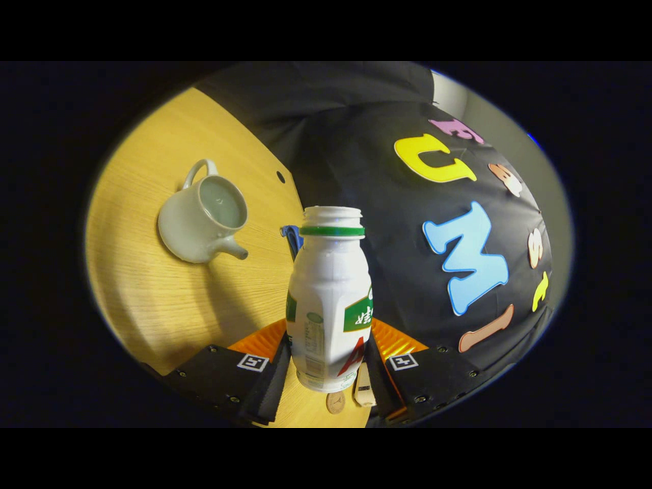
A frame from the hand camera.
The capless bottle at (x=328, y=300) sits 8.0 centimeters from the camera.
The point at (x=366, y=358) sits 9.2 centimeters from the camera.
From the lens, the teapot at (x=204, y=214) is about 8.1 centimeters away.
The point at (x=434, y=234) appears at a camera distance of 41.1 centimeters.
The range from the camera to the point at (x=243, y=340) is 8.6 centimeters.
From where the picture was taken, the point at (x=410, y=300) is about 42.1 centimeters away.
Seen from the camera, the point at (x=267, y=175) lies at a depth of 44.9 centimeters.
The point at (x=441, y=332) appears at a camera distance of 37.6 centimeters.
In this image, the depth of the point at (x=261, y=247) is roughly 29.3 centimeters.
